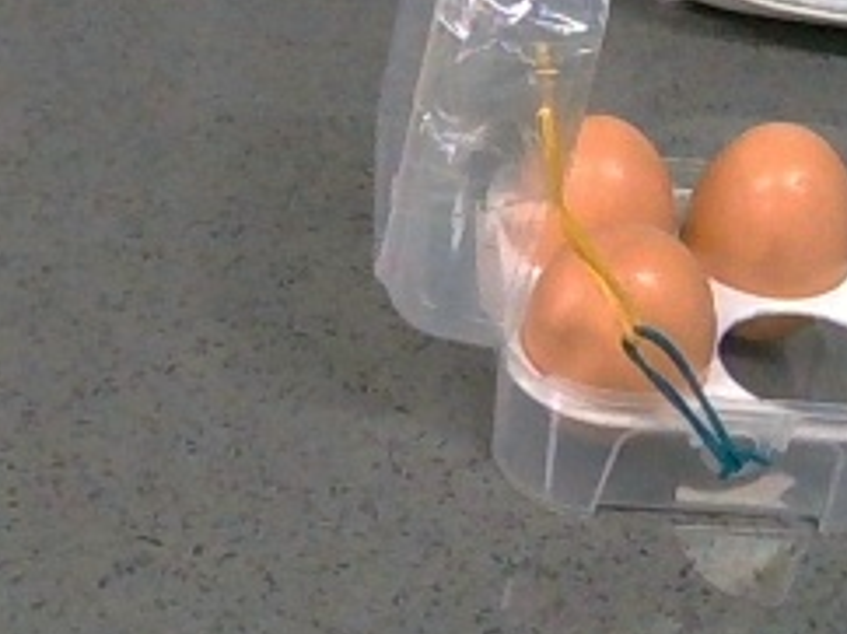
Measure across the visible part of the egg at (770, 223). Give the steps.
Real span ≈ 4.4 cm
Endpoints: (770, 124), (770, 295)
Span in the image = 295 − 124 = 171 px
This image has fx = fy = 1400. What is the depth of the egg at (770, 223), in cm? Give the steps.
Depth = focal length × real span ÷ span in the image = 1400 × 4.4 ÷ 171 = 36.0 cm
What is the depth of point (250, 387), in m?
0.348
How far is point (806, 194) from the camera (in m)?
0.338
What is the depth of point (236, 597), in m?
0.291
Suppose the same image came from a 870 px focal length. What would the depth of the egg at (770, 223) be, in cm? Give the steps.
Depth = focal length × real span ÷ span in the image = 870 × 4.4 ÷ 171 = 22.4 cm
